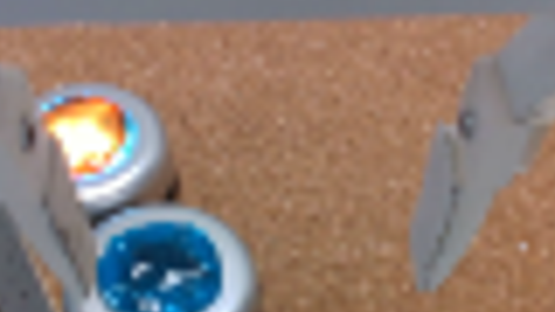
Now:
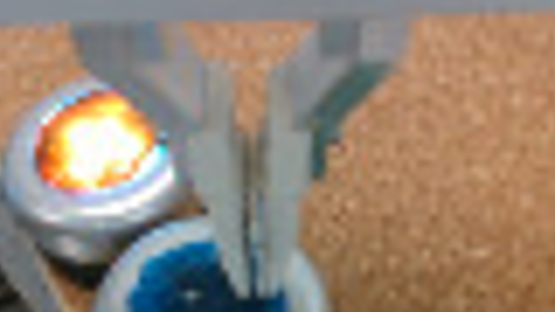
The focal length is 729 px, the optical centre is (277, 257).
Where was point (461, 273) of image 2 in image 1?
[368, 265]
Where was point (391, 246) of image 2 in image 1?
[315, 240]
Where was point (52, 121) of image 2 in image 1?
[39, 119]
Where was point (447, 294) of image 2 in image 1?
[355, 281]
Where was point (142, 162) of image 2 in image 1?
[113, 156]
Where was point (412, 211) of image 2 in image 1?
[334, 213]
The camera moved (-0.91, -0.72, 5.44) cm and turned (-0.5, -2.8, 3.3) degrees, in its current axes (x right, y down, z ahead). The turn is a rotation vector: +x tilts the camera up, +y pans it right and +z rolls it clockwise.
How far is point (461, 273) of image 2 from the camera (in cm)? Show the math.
In image 1: (368, 265)
Lens distortion: small
With the camera's turn undone = (368, 265) rotated by (0.5, 2.8, -3.3) degrees = (405, 252)
Parallax in x = 405 - 461 = -56 px
Pixels from centre = 405 - 277 = 128 px
Depth = (focal length × move right - pixels from centre × move ahead) / parallax = (729 × (-0.91) - 128 × 5.44) / (-56) = (-663.39 - 696.32) / (-56) = -1359.71 / (-56) = 24.3 cm
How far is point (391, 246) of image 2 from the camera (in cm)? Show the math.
In image 1: (315, 240)
Lens distortion: small
With the camera's turn undone = (315, 240) rotated by (0.5, 2.8, -3.3) degrees = (350, 230)
Parallax in x = 350 - 391 = -41 px
Pixels from centre = 350 - 277 = 73 px
Depth = (focal length × move right - pixels from centre × move ahead) / parallax = (729 × (-0.91) - 73 × 5.44) / (-41) = (-663.39 - 397.12) / (-41) = -1060.51 / (-41) = 25.9 cm
